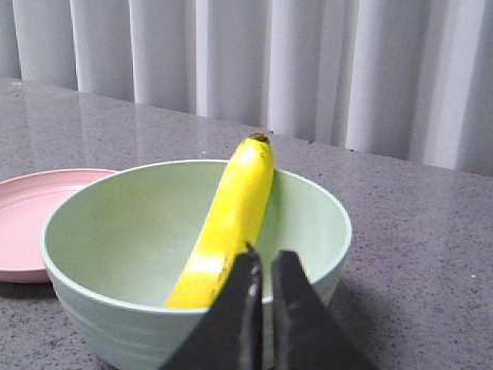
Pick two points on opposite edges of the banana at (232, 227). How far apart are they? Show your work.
True span ≈ 4.0 cm
Edges: (207, 216), (258, 239)
Apparent span = √((258 - 207)² + (239 - 216)²) = 56 px
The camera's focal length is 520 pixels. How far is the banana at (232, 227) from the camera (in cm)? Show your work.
Distance = focal length · true span / apparent span = 520 · 4.0 / 56 = 37.1 cm
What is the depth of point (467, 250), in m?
0.487
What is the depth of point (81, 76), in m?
0.957
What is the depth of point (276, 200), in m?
0.411
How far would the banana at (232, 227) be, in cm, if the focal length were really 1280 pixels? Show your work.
Distance = focal length · true span / apparent span = 1280 · 4.0 / 56 = 91.4 cm
